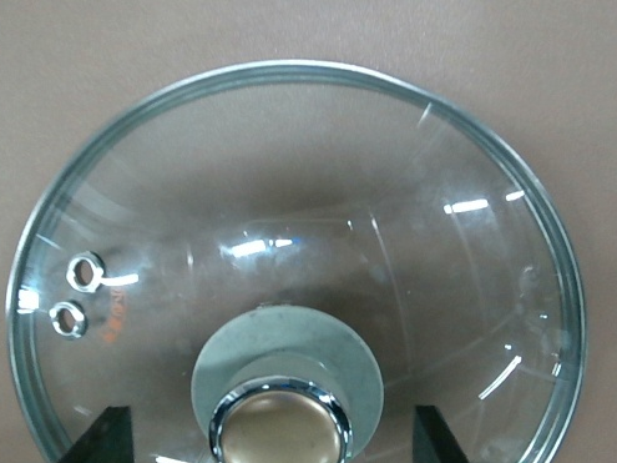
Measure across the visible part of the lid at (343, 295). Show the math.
Real size ≈ 23.5 cm
Opposite edges: (9, 295), (581, 295)
Apparent size = 581 - 9 = 572 px
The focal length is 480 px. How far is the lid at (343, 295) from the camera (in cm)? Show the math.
Depth = focal length · real size / apparent size = 480 · 23.5 / 572 = 19.7 cm
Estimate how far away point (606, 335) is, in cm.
20.3
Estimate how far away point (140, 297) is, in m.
0.203
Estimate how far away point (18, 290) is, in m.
0.199
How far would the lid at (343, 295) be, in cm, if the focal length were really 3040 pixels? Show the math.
Depth = focal length · real size / apparent size = 3040 · 23.5 / 572 = 124.9 cm
